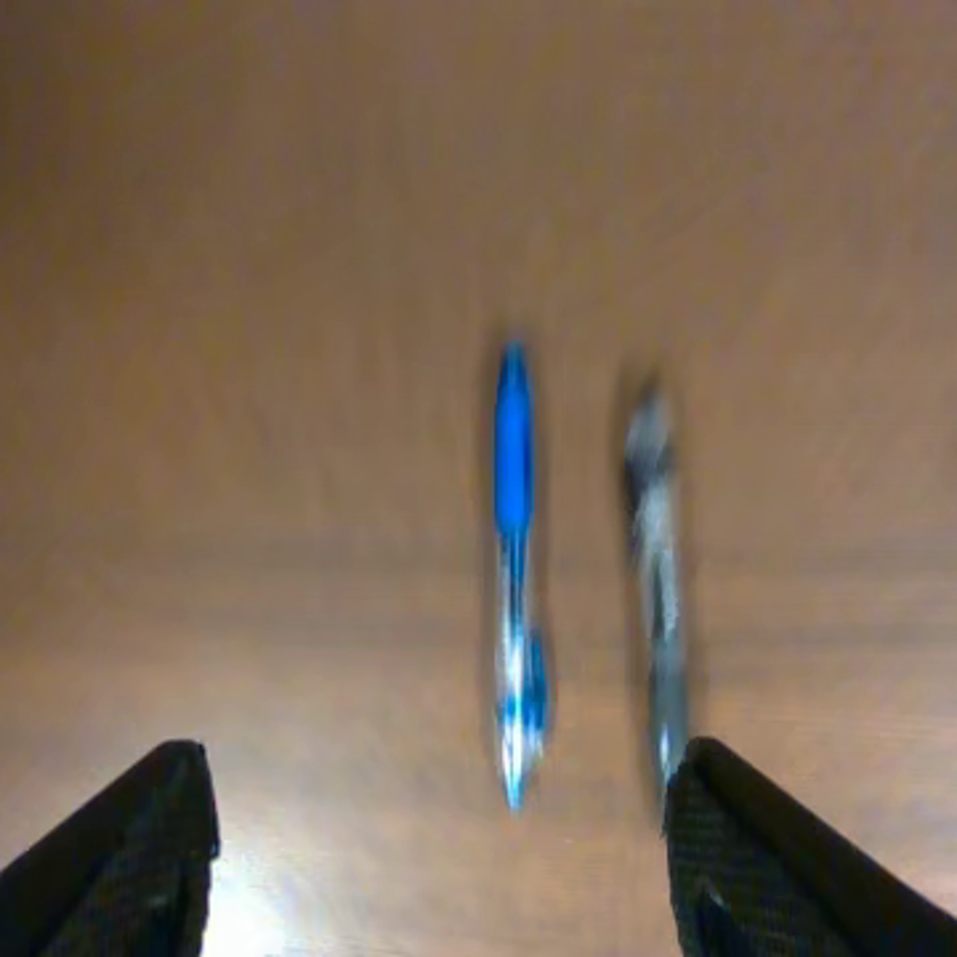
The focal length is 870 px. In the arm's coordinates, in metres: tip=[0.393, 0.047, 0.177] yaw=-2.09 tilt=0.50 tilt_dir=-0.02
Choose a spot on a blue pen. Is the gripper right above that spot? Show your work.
Blue pen: at (522, 679)
Going straight down, the gripper lands at: (595, 579)
Offset right in the picture ~ -0.023 m
Offset up in the picture ~ -0.033 m
Picture right, in the arm's axes = (cos(yaw), sin(yaw)) = (cos(-2.09), sin(-2.09)) = (-0.496, -0.868)
Picture up, in the arm's axes = (-sin(yaw), cos(yaw)) = (0.868, -0.496)
Move = offset right * picture right + offset up * picture up = -0.023 * (-0.496, -0.868) + (-0.033) * (0.868, -0.496) = (-0.017, 0.036) m
New position = tip + move = (0.393, 0.047) + (-0.017, 0.036) = (0.376, 0.083) m
Length of the move = sqrt((-0.017)**2 + 0.036**2) = 0.040 m
Lined up (within 0.02 m)? 0.040 >= 0.02, so no
